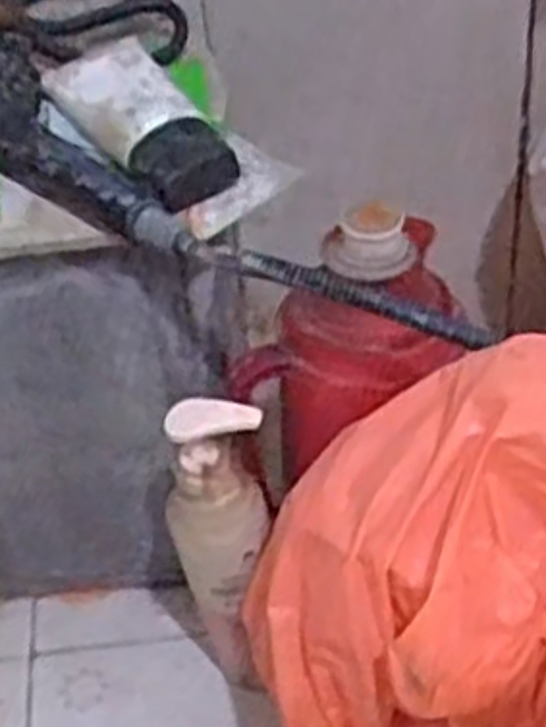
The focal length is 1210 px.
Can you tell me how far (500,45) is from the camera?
0.945 m

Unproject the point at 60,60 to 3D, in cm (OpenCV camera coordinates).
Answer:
(-13.5, -19.2, 81.1)

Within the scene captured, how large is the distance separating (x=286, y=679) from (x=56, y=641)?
0.294m

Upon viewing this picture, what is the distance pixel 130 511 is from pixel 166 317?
0.619ft

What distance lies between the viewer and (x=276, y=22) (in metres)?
0.920

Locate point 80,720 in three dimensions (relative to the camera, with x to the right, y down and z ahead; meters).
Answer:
(-0.140, 0.258, 0.863)

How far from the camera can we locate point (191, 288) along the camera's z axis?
0.764 meters

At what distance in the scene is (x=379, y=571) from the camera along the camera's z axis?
608mm

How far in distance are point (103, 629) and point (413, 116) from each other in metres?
0.465

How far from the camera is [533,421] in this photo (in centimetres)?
54.9

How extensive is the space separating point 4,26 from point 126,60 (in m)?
0.089

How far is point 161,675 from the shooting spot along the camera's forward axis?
88.3 cm

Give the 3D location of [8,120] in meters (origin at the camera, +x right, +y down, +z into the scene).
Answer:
(-0.156, -0.142, 0.748)

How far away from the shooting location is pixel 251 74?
3.122 feet

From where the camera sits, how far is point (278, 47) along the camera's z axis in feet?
3.066

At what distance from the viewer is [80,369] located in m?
0.789

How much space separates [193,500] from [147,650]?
22.1 centimetres
